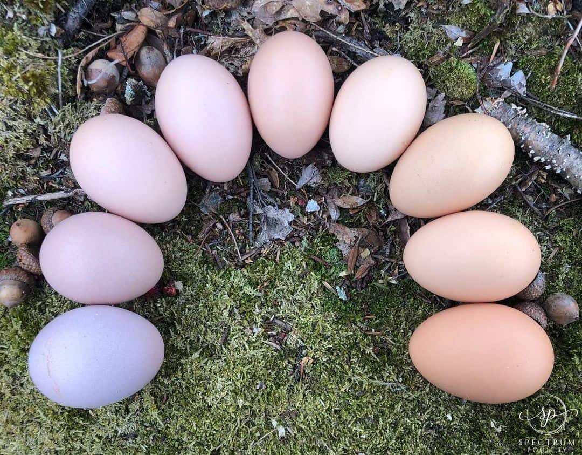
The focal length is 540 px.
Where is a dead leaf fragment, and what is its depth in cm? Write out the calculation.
Location: (129, 44)
Edges: (114, 59), (145, 26)
Size in the image = sqrt((145 - 114)^2 + (59 - 26)^2) = 45 px
Real size: about 2.1 cm
Depth = focal length * real size / size in the image = 540 * 2.1 / 45 = 25.2 cm
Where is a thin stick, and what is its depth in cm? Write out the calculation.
Location: (74, 53)
Edges: (25, 53), (124, 32)
Size in the image = sqrt((124 - 25)^2 + (53 - 32)^2) = 101 px
Real size: about 4.4 cm
Depth = focal length * real size / size in the image = 540 * 4.4 / 101 = 23.5 cm
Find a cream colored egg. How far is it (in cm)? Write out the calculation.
Location: (473, 256)
Edges: (403, 256), (540, 256)
Size in the image = 540 - 403 = 137 px
Real size: about 5.7 cm
Depth = focal length * real size / size in the image = 540 * 5.7 / 137 = 22.5 cm
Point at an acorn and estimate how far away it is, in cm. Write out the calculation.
Location: (150, 65)
Edges: (147, 46), (152, 86)
Size in the image = sqrt((152 - 147)^2 + (86 - 46)^2) = 40 px
Real size: about 1.8 cm
Depth = focal length * real size / size in the image = 540 * 1.8 / 40 = 24.3 cm
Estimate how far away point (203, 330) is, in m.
0.255
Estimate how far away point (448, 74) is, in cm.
24.4
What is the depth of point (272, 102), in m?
0.231
